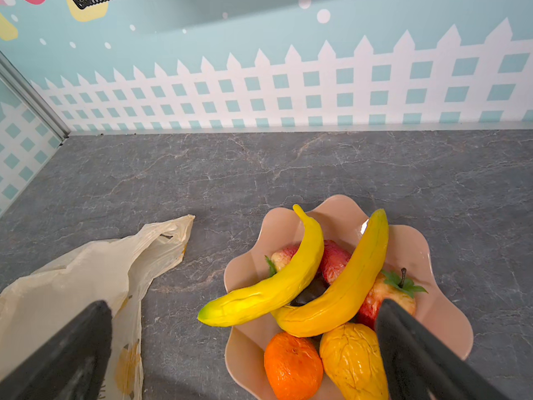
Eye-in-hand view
Between the tangerine at (291,366) and the lumpy yellow fruit at (353,363), how far is it in centimeters?
Answer: 6.0
Depth reading at the tangerine at (291,366) in centimeters?
Answer: 27.9
Does the tangerine at (291,366) measure wider than 10 centimeters across?
Answer: No
